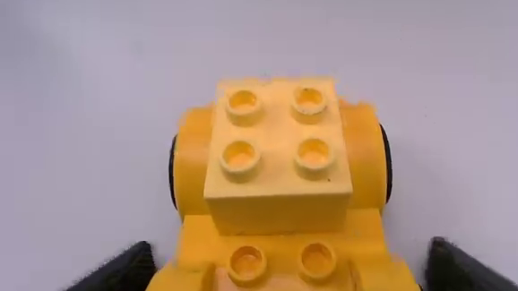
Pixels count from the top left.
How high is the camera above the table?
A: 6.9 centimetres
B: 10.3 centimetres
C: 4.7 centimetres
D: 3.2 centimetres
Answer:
B: 10.3 centimetres
